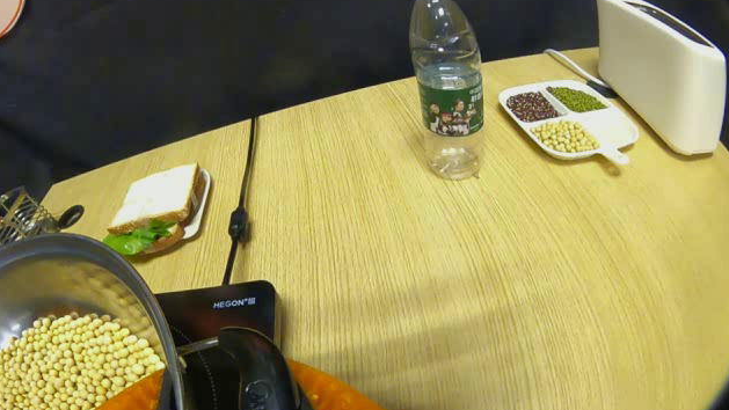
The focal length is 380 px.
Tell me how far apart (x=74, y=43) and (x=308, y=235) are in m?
0.545

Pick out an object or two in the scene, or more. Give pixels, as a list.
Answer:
- clear water bottle [446,80]
- white toaster [661,74]

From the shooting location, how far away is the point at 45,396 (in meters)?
0.134

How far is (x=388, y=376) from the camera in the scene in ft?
0.813

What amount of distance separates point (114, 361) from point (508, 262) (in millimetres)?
309

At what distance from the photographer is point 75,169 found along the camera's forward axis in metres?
0.617

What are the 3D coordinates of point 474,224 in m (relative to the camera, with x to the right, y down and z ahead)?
(0.108, 0.020, 0.345)

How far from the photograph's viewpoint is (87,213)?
451 millimetres

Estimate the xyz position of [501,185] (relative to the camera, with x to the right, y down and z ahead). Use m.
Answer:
(0.149, -0.022, 0.376)

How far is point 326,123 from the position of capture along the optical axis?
0.516 metres

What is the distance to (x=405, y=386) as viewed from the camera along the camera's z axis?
240 millimetres

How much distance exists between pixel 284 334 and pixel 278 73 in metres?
0.477

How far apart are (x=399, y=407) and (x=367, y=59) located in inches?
22.23

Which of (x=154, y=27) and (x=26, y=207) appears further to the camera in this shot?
(x=154, y=27)

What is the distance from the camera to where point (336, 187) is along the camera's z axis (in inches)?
16.16

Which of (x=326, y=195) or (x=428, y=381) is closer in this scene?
(x=428, y=381)

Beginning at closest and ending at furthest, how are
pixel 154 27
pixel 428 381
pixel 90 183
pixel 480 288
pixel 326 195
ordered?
pixel 428 381, pixel 480 288, pixel 326 195, pixel 154 27, pixel 90 183

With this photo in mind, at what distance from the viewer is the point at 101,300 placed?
0.177 m
